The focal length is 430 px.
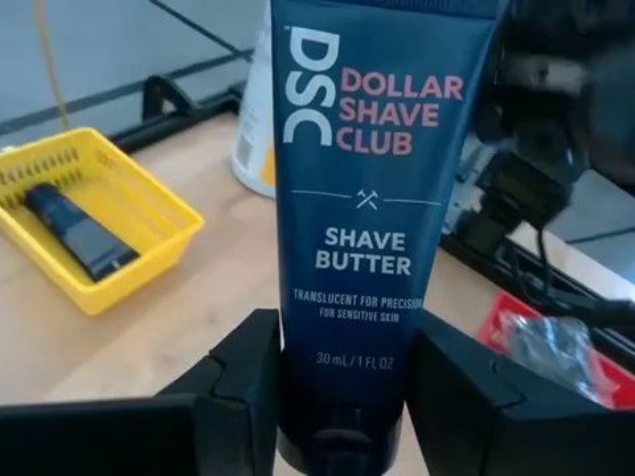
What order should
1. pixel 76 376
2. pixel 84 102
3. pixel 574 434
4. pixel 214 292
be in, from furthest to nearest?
pixel 84 102
pixel 214 292
pixel 76 376
pixel 574 434

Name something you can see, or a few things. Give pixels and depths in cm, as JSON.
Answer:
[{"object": "flat navy tube", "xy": [371, 198], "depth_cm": 7.6}]

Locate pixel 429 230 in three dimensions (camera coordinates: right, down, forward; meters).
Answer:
(0.020, -0.001, 0.079)

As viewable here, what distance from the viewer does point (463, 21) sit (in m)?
0.07

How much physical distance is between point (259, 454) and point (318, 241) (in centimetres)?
3.9

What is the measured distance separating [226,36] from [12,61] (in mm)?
1216

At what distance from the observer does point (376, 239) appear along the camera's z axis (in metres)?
0.08

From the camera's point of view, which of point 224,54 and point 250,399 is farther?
point 224,54

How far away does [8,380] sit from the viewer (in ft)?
0.90

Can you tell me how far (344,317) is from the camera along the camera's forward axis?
83mm

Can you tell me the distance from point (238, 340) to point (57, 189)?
36.0 centimetres

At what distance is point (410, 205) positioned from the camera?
7.7 centimetres

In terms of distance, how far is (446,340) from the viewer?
0.08 metres

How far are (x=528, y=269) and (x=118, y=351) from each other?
45.8 cm

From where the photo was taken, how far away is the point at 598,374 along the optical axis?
366 mm

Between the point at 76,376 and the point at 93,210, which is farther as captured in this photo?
the point at 93,210

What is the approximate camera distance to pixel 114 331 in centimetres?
32.0

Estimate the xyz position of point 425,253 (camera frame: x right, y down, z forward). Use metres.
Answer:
(0.020, 0.003, 0.080)
